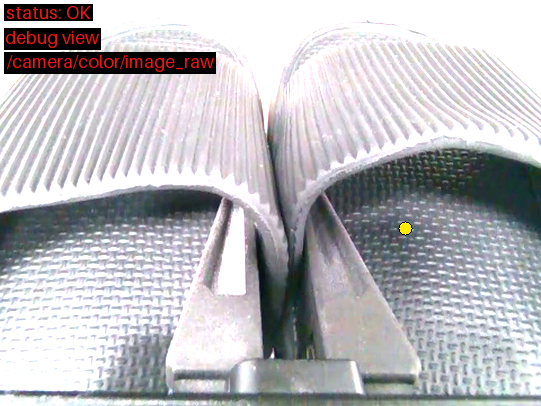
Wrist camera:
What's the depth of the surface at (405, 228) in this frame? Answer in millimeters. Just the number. 130
